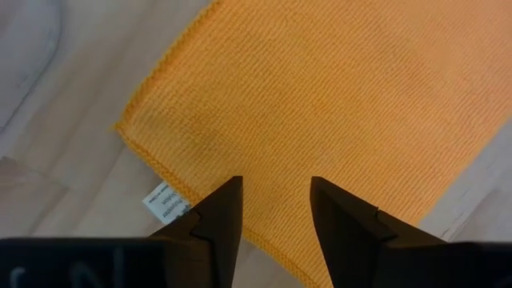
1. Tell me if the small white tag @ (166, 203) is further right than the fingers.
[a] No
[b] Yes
a
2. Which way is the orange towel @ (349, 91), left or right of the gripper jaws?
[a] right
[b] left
a
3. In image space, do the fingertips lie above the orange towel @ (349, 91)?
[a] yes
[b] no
b
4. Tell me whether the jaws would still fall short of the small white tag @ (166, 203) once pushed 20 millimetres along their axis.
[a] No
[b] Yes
a
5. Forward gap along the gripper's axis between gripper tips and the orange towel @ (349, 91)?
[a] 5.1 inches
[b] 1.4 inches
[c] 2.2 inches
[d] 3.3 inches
b
